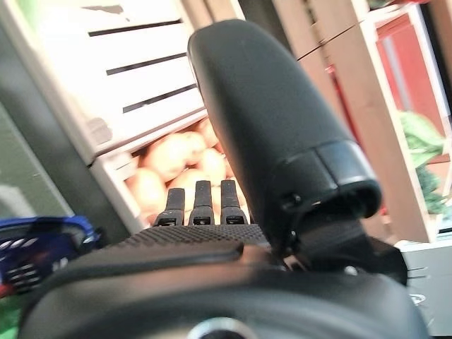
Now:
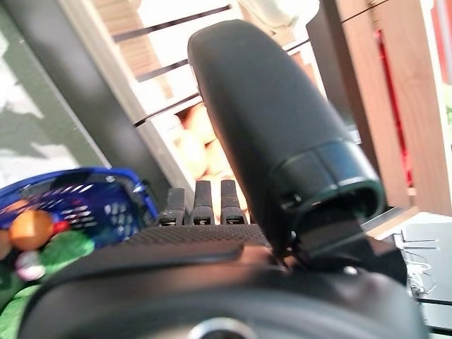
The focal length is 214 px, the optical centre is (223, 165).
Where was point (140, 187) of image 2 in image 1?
[93, 237]
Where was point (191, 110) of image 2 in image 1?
[149, 148]
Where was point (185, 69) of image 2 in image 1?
[148, 108]
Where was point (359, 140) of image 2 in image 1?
hidden
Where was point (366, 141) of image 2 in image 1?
hidden
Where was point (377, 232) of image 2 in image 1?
hidden
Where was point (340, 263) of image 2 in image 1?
on the gripper
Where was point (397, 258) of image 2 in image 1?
on the gripper
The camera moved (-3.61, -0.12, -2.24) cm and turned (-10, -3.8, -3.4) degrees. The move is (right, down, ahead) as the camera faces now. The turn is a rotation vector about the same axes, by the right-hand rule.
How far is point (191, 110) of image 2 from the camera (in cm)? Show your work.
Match in image 1: (149, 148)
Lens distortion: small
Without the rotation = (149, 148) rotated by (10, 3.8, 3.4) degrees = (165, 106)
Parallax in x = 165 - 191 = -26 px
Pixels from centre = 165 - 223 = -58 px
Depth = (focal length * move right - pixels from centre * move ahead) / parallax = (214 * (-3.61) - (-58) * (-2.24)) / (-26) = (-772.54 - 129.92) / (-26) = -902.46 / (-26) = 34.7 cm
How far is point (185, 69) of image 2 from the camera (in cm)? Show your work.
Match in image 1: (148, 108)
Lens distortion: small
Without the rotation = (148, 108) rotated by (10, 3.8, 3.4) degrees = (164, 63)
Parallax in x = 164 - 185 = -21 px
Pixels from centre = 164 - 223 = -59 px
Depth = (focal length * move right - pixels from centre * move ahead) / parallax = (214 * (-3.61) - (-59) * (-2.24)) / (-21) = (-772.54 - 132.16) / (-21) = -904.7 / (-21) = 43.1 cm
